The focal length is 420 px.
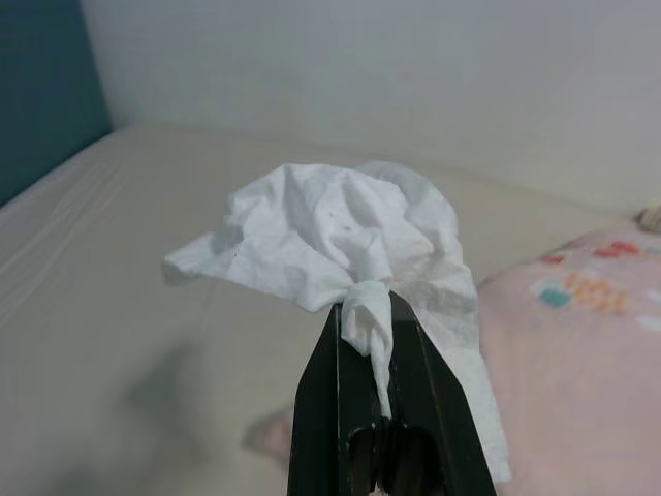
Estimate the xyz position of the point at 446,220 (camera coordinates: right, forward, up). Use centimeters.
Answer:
(3.9, 13.9, 0.7)

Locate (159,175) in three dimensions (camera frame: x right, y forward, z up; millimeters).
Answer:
(-313, 771, 124)

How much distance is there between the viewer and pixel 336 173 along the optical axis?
0.476 ft

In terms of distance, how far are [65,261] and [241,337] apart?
0.970 ft

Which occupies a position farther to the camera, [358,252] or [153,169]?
[153,169]

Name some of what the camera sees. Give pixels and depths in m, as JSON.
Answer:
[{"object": "crumpled white tissue", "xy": [341, 233], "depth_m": 0.128}]

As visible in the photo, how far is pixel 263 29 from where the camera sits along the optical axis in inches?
30.63

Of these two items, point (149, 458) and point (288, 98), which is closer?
point (149, 458)

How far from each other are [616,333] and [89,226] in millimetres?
693

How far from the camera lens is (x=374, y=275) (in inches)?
4.47

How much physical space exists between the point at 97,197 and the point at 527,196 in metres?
0.795

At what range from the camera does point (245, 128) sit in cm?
88.4

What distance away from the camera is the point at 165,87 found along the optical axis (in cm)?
85.9

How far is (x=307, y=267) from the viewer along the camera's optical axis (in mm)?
118

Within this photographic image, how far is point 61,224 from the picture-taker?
2.149 feet

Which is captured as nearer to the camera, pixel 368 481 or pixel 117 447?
pixel 368 481

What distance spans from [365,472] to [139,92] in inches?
38.12

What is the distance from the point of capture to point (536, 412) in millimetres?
286
